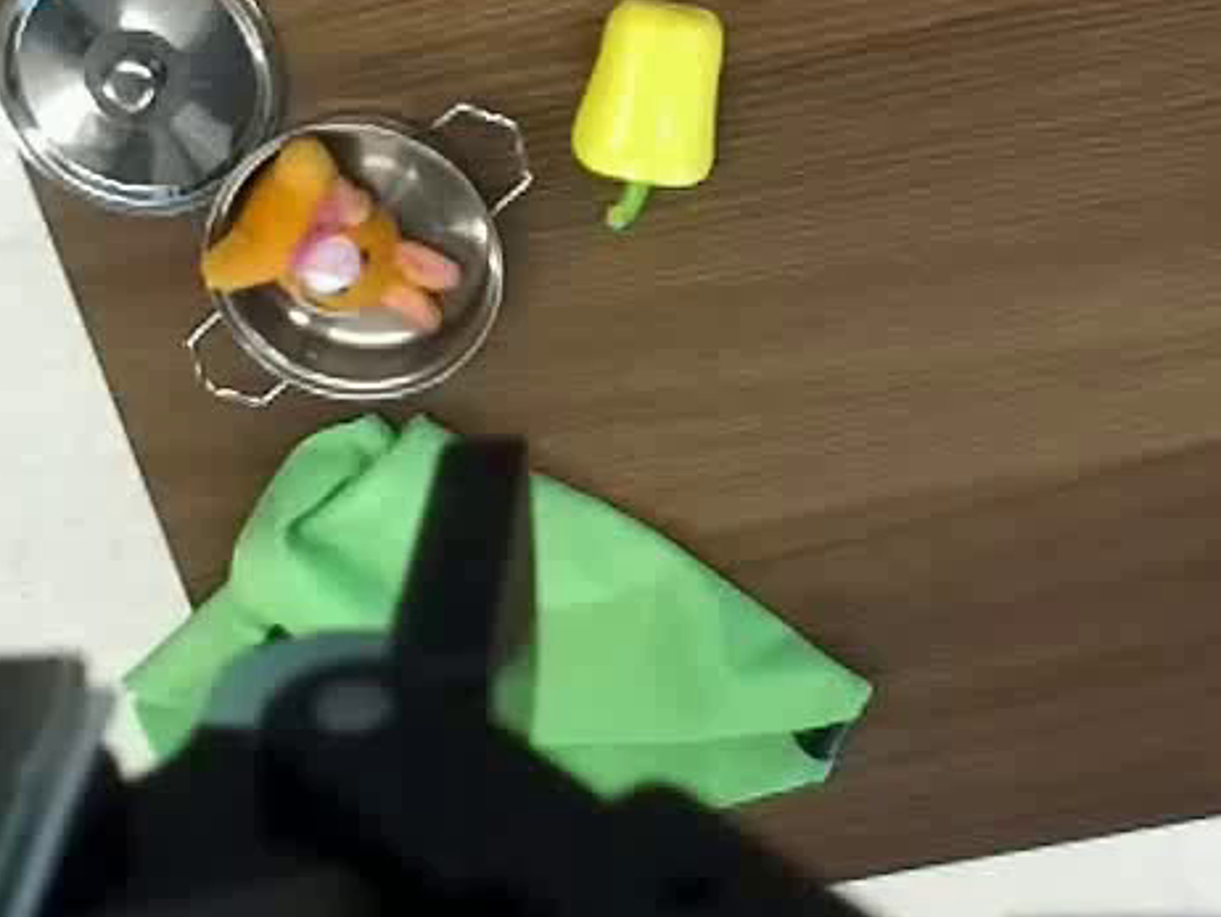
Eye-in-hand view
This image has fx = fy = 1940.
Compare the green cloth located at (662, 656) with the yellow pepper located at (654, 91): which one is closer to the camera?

the yellow pepper

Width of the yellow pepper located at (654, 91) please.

~4.5 centimeters

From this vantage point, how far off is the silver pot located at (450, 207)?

~65.9 centimeters

